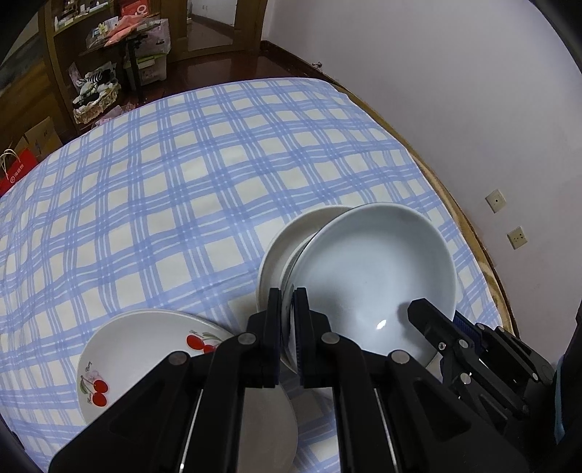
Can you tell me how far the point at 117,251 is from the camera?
17.7 cm

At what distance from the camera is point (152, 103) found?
27.9cm

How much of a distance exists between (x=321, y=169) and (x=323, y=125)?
97 millimetres

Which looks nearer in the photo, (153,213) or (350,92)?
(153,213)

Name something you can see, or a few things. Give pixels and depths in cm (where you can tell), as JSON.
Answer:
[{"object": "white bowl", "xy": [291, 237]}, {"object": "basket", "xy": [95, 106]}, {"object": "blue-and-white checked cloth", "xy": [181, 181], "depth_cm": 22.6}, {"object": "pale blue-grey bowl", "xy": [374, 276], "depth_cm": 14.4}]

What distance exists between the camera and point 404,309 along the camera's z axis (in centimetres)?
13.8

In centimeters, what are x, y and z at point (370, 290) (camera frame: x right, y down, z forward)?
(5.7, 3.7, 14.5)

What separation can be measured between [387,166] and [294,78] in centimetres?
27.8

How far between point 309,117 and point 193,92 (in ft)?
0.68

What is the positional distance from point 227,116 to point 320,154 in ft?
0.48

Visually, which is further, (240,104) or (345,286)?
(240,104)

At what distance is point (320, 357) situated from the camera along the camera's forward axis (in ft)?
0.24

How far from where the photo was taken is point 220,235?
0.672 ft

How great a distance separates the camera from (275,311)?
96 millimetres

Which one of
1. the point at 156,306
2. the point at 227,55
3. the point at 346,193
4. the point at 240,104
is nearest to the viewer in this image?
the point at 156,306

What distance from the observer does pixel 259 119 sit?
0.29 m

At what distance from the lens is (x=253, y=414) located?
13.3 cm

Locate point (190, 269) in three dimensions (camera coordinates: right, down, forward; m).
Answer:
(-0.087, 0.029, 0.184)
